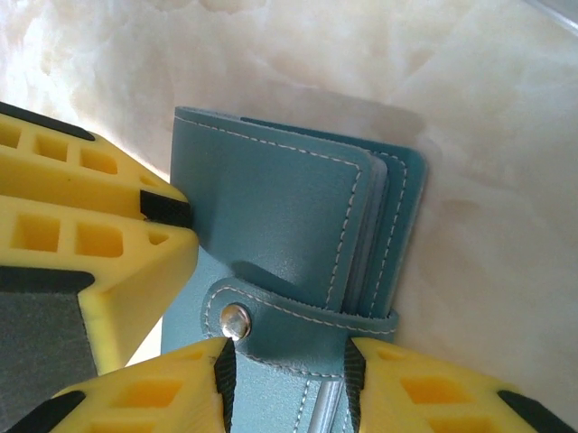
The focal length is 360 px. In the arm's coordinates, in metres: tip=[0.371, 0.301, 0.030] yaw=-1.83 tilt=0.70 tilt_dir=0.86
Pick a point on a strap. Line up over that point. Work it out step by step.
Strap: pixel (297, 325)
Where the gripper would land: (293, 353)
Error right in the image ≈ 0.001 m
Error up in the image ≈ 0.008 m
Image right, in the arm's axes = (cos(yaw), sin(yaw)) = (cos(-1.83), sin(-1.83)) = (-0.256, -0.967)
Image up, in the arm's axes = (-sin(yaw), cos(yaw)) = (0.967, -0.256)
Move = error right · image right + error up · image up = 0.001 · (-0.256, -0.967) + 0.008 · (0.967, -0.256) = (0.007, -0.003) m
New position = tip + move = (0.371, 0.301) + (0.007, -0.003) = (0.378, 0.298) m
Distance to move = √(0.007² + (-0.003)²) = 0.008 m
Lined up to begin with (within 0.02 m)? 0.008 < 0.02, so yes
